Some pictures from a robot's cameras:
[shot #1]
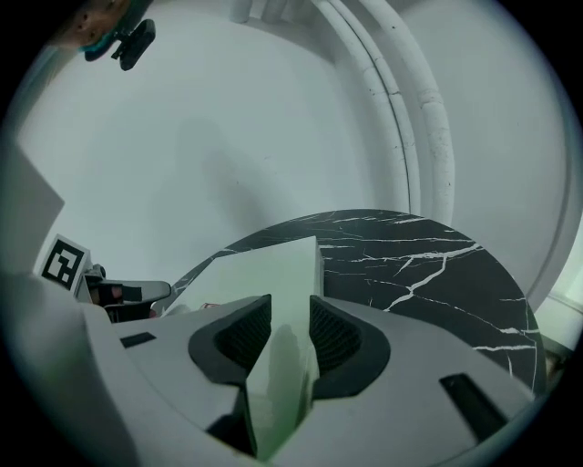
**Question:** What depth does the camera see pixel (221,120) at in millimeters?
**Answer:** 436 mm

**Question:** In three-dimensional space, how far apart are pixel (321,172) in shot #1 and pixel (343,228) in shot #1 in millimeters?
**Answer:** 412 mm

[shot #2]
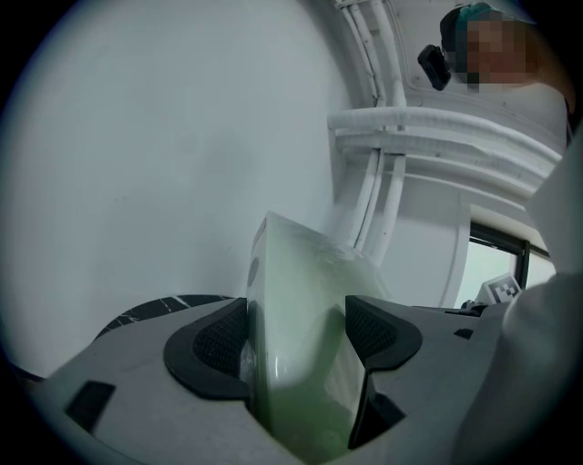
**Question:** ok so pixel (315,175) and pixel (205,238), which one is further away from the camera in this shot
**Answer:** pixel (315,175)

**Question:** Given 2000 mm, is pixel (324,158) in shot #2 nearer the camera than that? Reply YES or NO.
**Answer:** YES

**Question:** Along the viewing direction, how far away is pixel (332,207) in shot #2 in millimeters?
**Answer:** 1182 mm

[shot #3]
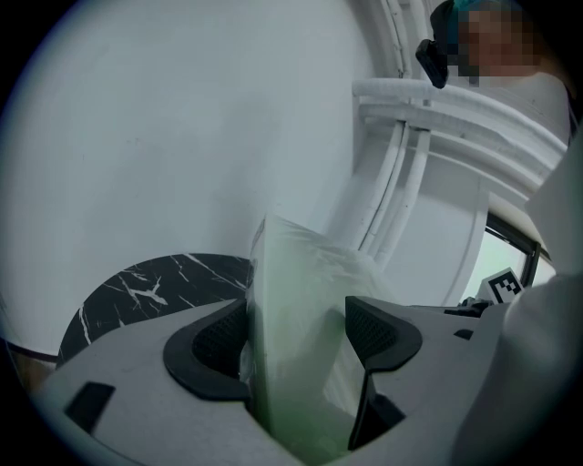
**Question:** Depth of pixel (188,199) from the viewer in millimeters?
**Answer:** 351 mm

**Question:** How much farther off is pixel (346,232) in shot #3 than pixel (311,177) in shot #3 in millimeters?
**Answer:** 327 mm

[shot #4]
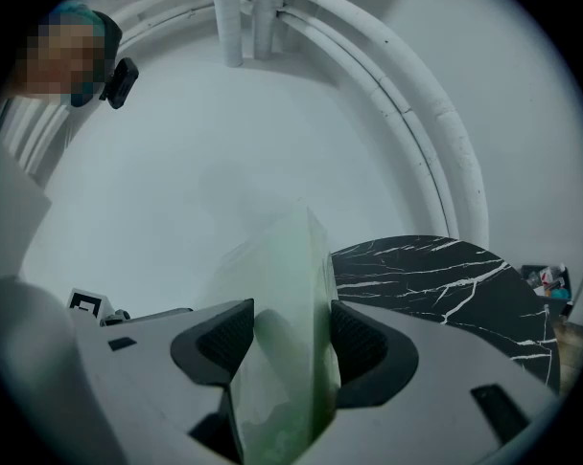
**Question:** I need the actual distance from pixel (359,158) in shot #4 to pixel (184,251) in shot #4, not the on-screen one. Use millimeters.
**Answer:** 990 mm

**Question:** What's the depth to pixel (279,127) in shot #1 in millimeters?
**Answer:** 523 mm

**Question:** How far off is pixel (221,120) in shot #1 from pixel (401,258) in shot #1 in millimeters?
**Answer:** 722 mm

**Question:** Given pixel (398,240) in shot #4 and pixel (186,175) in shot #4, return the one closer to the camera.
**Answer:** pixel (398,240) in shot #4

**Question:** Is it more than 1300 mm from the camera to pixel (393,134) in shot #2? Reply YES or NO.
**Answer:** NO

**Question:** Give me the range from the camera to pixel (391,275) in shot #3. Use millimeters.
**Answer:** 809 mm

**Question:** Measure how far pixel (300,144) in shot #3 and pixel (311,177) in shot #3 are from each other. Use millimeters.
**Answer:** 189 mm

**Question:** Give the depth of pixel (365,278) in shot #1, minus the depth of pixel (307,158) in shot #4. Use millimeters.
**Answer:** -463 mm

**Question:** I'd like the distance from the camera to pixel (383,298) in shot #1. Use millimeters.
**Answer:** 141 mm

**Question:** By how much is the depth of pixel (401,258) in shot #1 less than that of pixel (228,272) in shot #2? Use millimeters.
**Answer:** 383 mm

